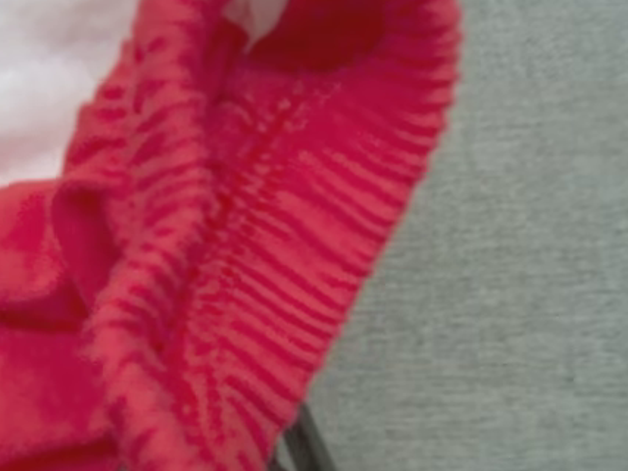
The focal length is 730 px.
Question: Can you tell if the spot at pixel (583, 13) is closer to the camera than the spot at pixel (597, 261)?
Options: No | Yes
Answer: No

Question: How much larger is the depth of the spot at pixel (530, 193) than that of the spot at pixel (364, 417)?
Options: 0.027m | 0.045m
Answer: 0.027m

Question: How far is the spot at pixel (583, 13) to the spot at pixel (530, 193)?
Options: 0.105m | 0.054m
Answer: 0.054m

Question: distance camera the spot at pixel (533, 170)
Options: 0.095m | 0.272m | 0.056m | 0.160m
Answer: 0.160m

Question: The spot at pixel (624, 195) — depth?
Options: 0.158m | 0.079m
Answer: 0.158m

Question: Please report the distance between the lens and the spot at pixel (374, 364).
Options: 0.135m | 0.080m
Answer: 0.135m

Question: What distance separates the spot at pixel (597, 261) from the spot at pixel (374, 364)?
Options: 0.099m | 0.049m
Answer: 0.049m

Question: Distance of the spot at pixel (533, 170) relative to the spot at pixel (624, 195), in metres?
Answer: 0.018m

